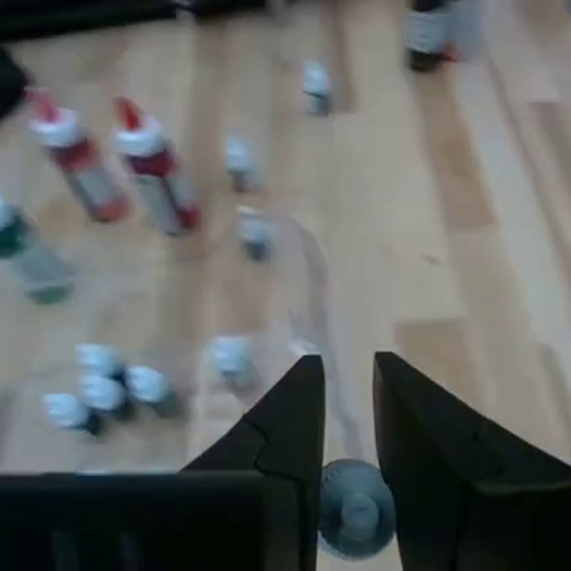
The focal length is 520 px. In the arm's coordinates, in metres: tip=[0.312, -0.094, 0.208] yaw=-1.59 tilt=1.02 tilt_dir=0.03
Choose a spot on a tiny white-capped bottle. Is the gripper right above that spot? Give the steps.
Tiny white-capped bottle: at (68, 413)
Spot straight below the gripper: below the image
Error right in the image ≈ -0.170 m
Error up in the image ≈ 0.081 m
Image right, in the arm's axes = (cos(yaw), sin(yaw)) = (cos(-1.59), sin(-1.59)) = (-0.019, -1.000)
Image up, in the arm's axes = (-sin(yaw), cos(yaw)) = (1.000, -0.019)
Move = error right × image right + error up × image up = -0.170 × (-0.019, -1.000) + 0.081 × (1.000, -0.019) = (0.084, 0.168) m
Target = tip + move = (0.312, -0.094) + (0.084, 0.168) = (0.396, 0.074) m
Distance to move = √(0.084² + 0.168²) = 0.188 m
Lined up (within 0.02 m)? 0.188 ≥ 0.02, so no
